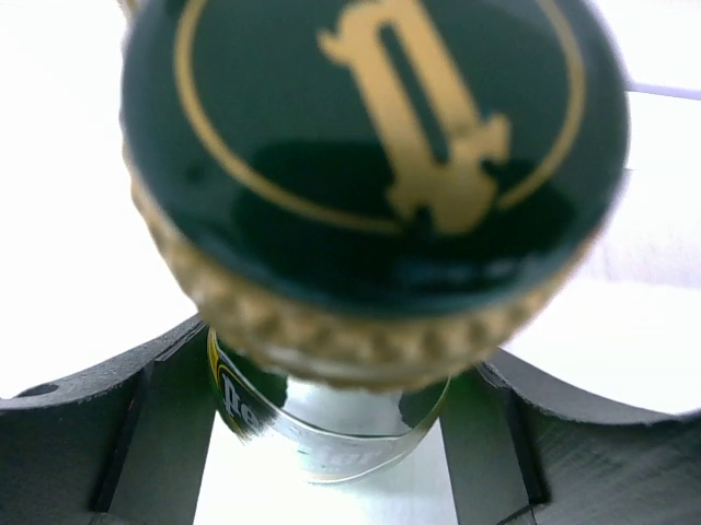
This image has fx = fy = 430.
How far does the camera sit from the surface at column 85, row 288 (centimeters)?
27.1cm.

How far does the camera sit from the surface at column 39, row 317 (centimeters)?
26.3cm.

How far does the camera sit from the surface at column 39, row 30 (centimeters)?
34.5cm.

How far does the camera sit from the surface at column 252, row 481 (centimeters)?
9.3cm.

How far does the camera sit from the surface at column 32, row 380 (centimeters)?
25.0cm.

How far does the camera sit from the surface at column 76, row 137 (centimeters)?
31.1cm.

